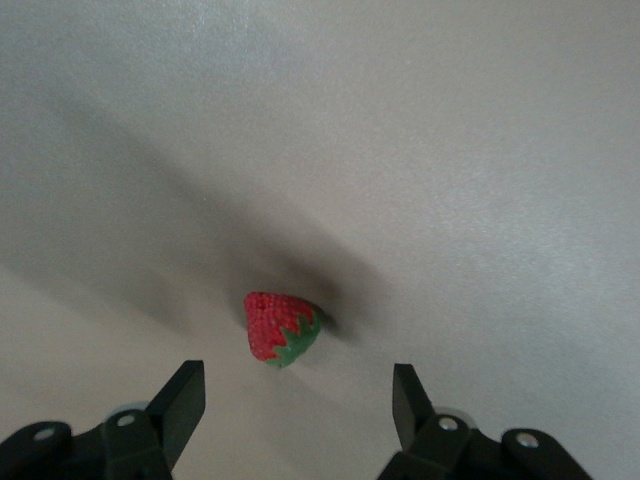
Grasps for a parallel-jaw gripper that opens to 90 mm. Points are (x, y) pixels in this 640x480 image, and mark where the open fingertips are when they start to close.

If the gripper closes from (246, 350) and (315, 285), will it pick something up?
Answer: Yes

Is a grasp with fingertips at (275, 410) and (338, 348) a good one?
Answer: No

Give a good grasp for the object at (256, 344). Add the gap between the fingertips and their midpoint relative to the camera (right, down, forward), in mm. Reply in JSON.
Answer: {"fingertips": [[281, 273], [283, 368]], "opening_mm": 47, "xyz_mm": [-19, 36, 178]}

